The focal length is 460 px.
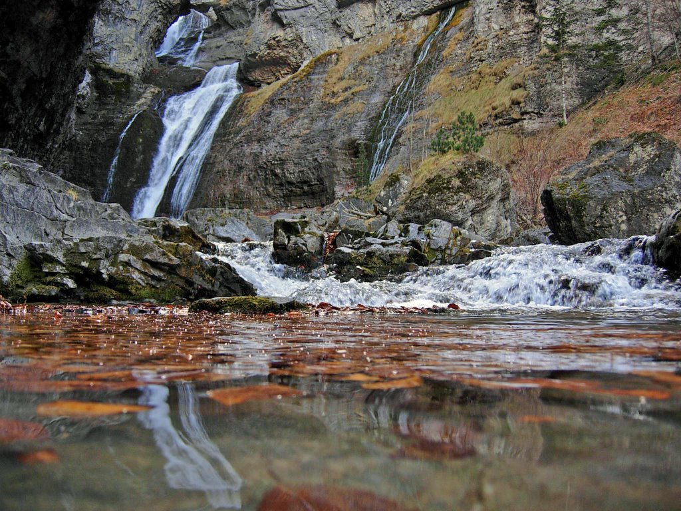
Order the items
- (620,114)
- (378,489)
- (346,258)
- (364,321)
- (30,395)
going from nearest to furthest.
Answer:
(378,489)
(30,395)
(364,321)
(346,258)
(620,114)

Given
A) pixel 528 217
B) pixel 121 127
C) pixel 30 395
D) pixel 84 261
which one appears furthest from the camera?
pixel 121 127

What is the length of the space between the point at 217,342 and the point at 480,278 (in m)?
8.10

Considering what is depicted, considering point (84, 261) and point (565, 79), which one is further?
point (565, 79)

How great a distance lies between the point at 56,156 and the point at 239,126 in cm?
1373

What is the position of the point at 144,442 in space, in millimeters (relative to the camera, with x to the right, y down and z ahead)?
(-267, 254, 622)

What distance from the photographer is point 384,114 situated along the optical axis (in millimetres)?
27344

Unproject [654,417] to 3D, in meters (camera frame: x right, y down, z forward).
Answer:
(0.49, 0.25, 0.72)

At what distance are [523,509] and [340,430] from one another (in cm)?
30

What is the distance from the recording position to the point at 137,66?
33.9 m

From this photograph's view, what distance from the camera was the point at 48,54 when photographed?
13508mm

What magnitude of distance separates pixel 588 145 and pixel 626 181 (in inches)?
386

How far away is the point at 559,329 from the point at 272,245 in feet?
37.0

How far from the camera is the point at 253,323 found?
3635 mm

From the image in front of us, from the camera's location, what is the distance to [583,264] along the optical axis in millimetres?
8820

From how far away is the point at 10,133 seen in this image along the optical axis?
13961mm

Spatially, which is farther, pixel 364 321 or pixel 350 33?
pixel 350 33

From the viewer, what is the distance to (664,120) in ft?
59.4

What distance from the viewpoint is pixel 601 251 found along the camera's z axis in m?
9.16

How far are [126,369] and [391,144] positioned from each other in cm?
2571

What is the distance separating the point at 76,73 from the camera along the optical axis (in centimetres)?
1542

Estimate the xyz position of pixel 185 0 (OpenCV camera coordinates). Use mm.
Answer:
(-13026, -21485, 38406)
